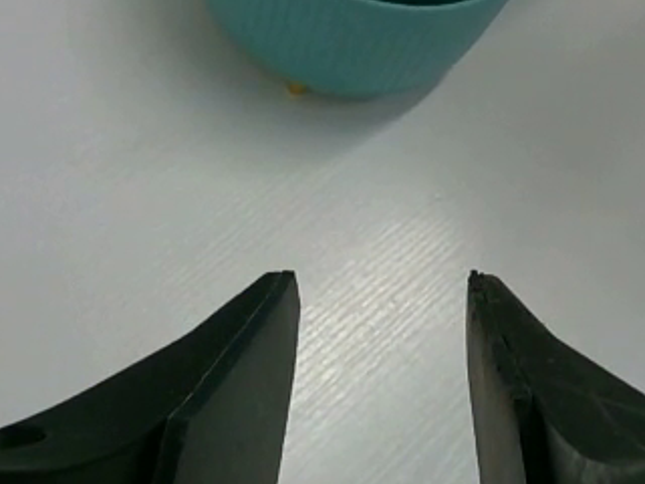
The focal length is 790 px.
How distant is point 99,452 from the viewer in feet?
0.227

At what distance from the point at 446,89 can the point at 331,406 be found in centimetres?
16.6

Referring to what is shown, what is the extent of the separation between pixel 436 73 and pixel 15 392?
21.3 centimetres

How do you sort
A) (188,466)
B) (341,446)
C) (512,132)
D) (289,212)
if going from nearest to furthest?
(188,466) → (341,446) → (289,212) → (512,132)

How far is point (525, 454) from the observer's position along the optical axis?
0.236 feet

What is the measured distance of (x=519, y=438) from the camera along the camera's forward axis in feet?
0.246

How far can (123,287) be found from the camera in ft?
1.075

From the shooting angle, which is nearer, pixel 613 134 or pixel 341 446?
pixel 341 446

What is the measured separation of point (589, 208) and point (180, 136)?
0.200m

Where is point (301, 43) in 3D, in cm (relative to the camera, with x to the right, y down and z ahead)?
(-0.8, -8.0, 31.6)

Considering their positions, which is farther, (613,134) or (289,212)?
(613,134)

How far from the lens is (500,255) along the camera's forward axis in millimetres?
366

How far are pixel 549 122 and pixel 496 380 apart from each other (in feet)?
1.069

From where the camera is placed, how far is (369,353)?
33.9 cm

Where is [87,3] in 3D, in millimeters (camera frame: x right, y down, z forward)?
(-105, -108, 364)

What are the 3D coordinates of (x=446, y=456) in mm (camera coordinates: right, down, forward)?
(52, 89, 332)

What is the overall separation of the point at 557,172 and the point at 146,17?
211 mm

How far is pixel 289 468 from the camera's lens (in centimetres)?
31.9

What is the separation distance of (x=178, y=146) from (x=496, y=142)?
6.02 inches

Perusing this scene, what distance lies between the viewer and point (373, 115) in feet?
1.233

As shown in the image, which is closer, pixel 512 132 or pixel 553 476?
pixel 553 476

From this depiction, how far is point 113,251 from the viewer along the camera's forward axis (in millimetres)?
331

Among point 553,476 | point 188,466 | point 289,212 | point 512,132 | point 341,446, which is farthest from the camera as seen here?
point 512,132
